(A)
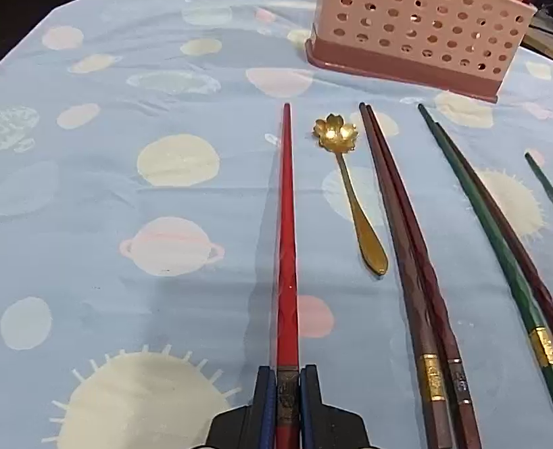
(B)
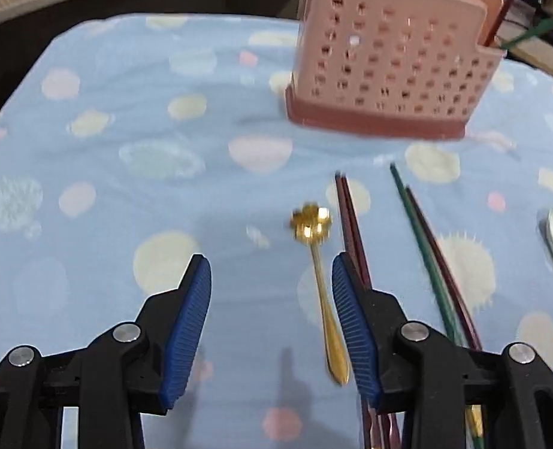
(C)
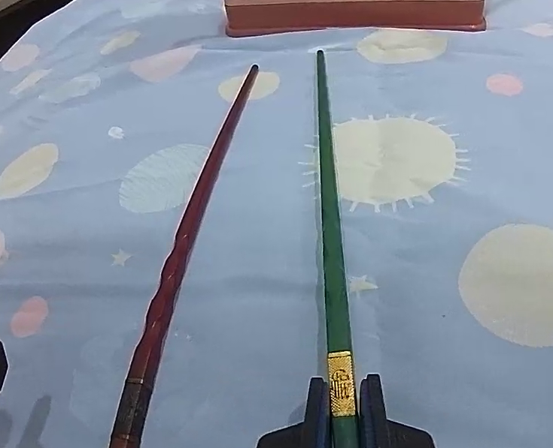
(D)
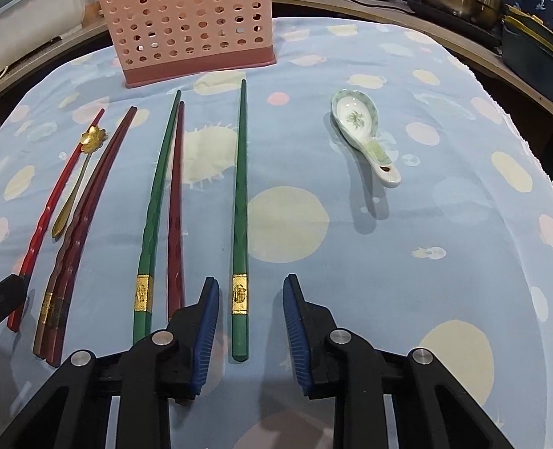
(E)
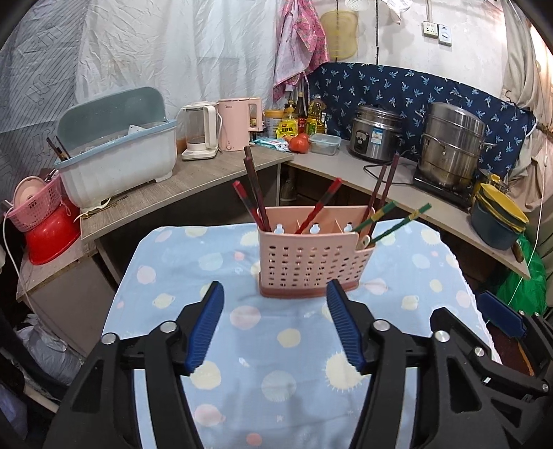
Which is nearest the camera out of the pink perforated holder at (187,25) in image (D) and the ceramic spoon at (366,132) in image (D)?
the ceramic spoon
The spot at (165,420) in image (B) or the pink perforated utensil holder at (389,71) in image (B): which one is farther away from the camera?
the pink perforated utensil holder at (389,71) in image (B)
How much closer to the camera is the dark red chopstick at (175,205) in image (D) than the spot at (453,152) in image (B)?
15.7cm
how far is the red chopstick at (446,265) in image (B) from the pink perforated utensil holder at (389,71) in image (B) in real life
about 15.8cm
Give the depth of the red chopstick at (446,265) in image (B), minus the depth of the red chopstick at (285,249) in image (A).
7.4cm
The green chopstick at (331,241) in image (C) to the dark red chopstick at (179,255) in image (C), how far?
about 5.7cm
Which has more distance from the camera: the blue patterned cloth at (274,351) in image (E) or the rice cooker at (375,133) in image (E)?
the rice cooker
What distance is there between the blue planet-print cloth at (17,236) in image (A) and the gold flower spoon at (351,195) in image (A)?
about 17.4cm
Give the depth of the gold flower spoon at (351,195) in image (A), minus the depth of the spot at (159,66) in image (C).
-8.0cm
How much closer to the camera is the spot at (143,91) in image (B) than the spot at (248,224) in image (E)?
19.6cm
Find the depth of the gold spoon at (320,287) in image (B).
about 22.7cm
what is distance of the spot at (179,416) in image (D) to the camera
about 9.2cm
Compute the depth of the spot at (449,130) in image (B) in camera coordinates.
about 32.7cm
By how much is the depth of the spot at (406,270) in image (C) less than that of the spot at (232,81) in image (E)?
77.8cm
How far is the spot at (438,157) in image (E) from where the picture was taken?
about 63.8cm
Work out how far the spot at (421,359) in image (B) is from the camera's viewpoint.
about 7.2cm
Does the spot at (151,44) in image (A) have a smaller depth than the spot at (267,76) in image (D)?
nope
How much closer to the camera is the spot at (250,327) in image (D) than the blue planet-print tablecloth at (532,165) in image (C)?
5.8cm
